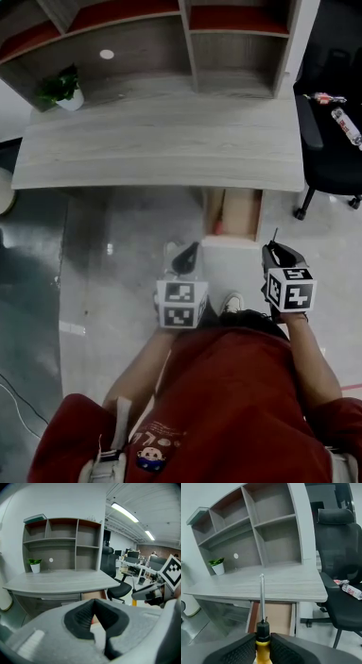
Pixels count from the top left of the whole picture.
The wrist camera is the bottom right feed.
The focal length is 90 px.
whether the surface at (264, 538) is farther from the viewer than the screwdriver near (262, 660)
Yep

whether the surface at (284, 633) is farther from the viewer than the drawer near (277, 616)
Nope

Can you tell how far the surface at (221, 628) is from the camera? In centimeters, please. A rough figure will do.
Its depth is about 79 centimeters.

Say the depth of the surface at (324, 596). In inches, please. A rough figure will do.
It's roughly 9 inches from the lens.

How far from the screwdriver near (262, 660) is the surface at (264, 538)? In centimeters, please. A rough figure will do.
Approximately 68 centimeters.

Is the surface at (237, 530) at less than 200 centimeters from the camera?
Yep

